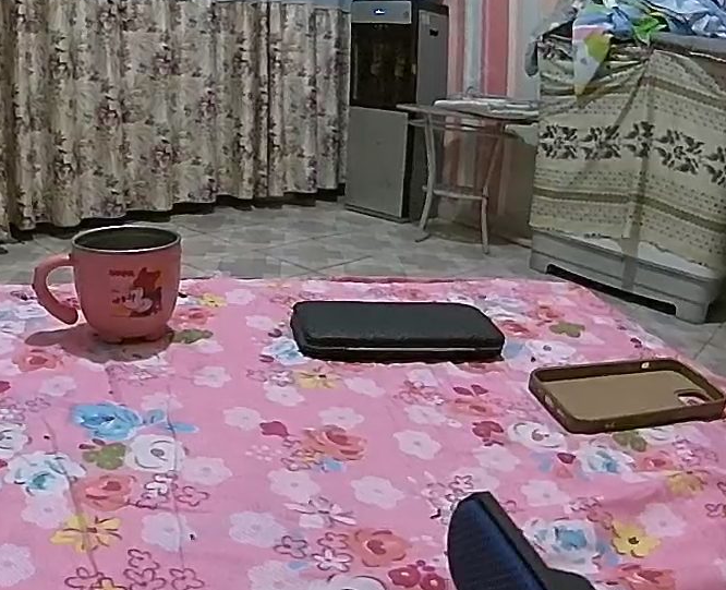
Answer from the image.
What is the Euclidean distance between the spot at x=72, y=309 and the pink flowered cloth at x=169, y=450?
0.18 meters.
What's the distance from my viewpoint to the pink flowered cloth at x=169, y=450?
0.33 meters.
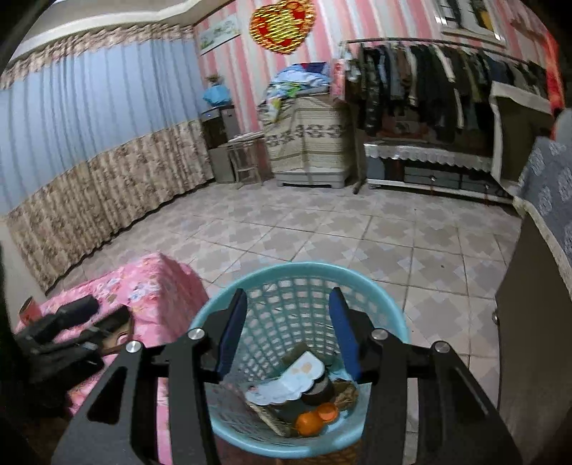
What is the Euclidean distance between the cloth-covered chest at x=307, y=143 and the basket at x=390, y=314?
1.83 meters.
What's the distance from my viewpoint to the basket at x=390, y=314?
0.21 meters.
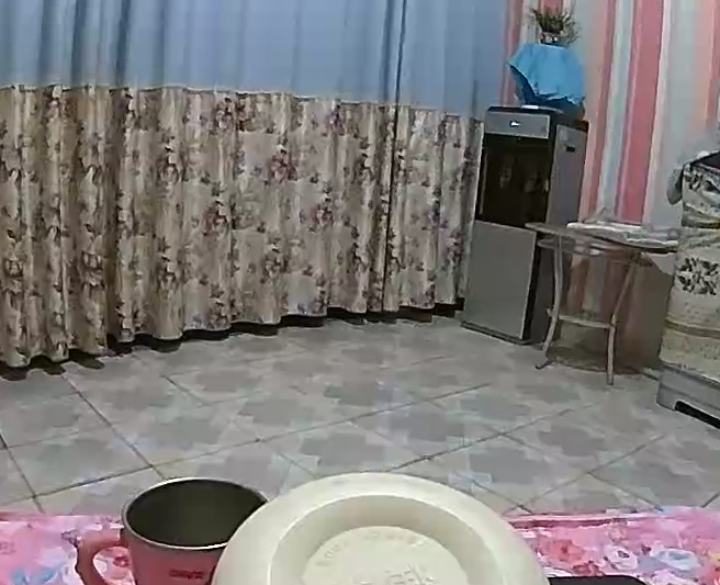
What is the Euclidean distance between the pink mug at x=170, y=551 and the spot at x=248, y=475?
1.27 meters.
What's the distance from my viewpoint to the pink mug at x=170, y=551?
0.30 meters.
